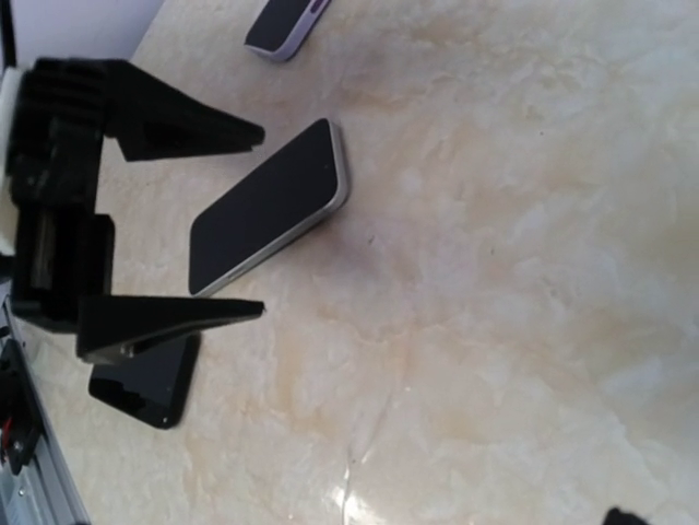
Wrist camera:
Estimate depth: the surface at (597, 374).
A) 0.419 m
B) 0.198 m
B
depth from camera for the surface at (516, 105)
A) 0.264 m
B) 0.993 m
C) 0.511 m
A
From the camera's point of view, is the surface at (52, 206) or the surface at (650, 422) farther away?
A) the surface at (650, 422)
B) the surface at (52, 206)
B
